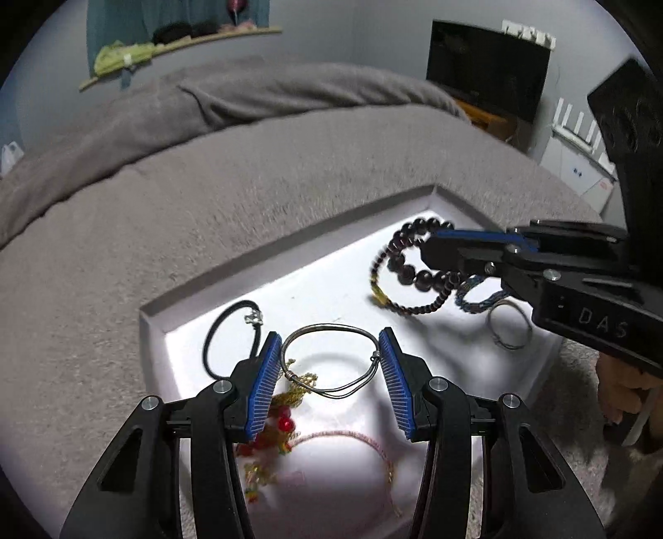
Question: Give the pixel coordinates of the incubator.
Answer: I can't see the incubator here.

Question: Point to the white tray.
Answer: x=174, y=328

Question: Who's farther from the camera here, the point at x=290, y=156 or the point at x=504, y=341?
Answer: the point at x=290, y=156

